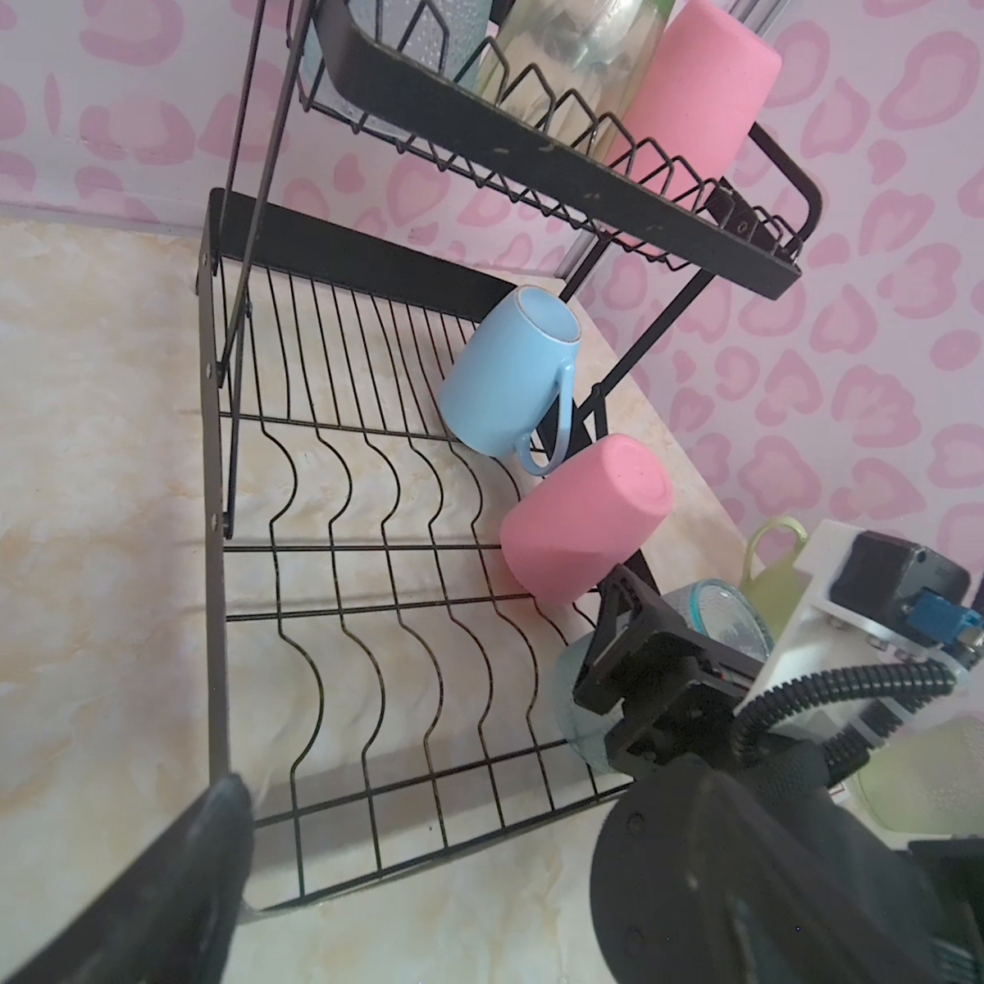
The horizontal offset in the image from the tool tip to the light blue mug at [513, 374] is 31 mm to the right.
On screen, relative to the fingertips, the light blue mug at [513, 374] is higher.
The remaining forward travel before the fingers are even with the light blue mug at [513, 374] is 322 mm.
